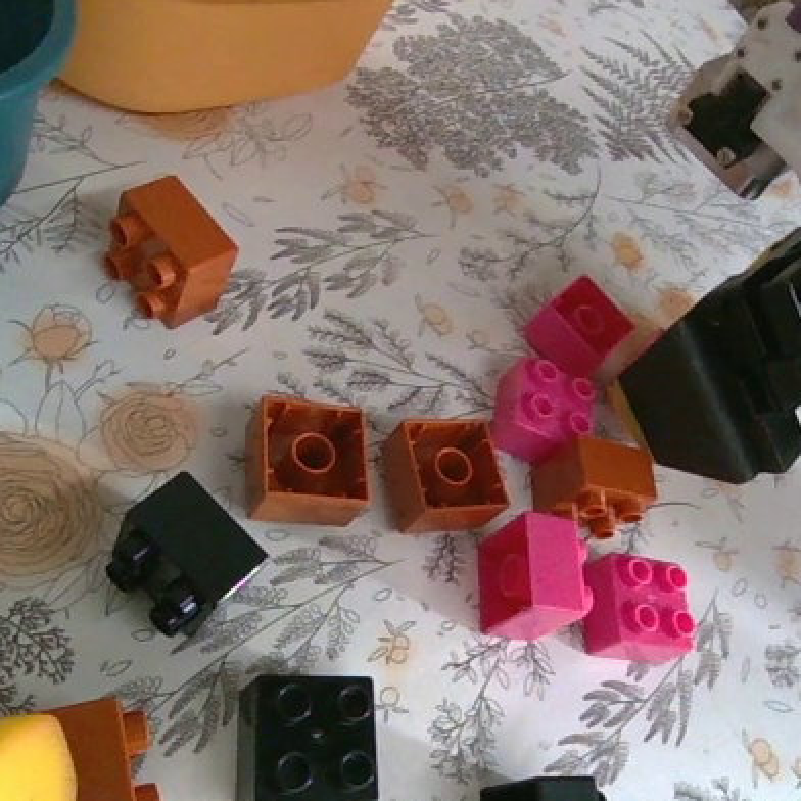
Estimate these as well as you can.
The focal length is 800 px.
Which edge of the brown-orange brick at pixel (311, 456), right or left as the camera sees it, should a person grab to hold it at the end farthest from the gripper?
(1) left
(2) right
1
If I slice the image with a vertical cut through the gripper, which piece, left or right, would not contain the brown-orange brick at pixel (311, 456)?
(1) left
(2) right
2
